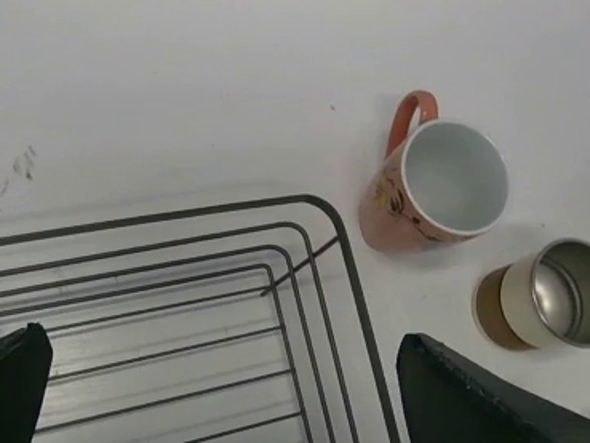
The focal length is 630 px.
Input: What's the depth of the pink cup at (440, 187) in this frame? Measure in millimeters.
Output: 471 mm
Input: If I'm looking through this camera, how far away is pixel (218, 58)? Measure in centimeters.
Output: 50.6 cm
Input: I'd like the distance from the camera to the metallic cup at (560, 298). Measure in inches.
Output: 19.6 in
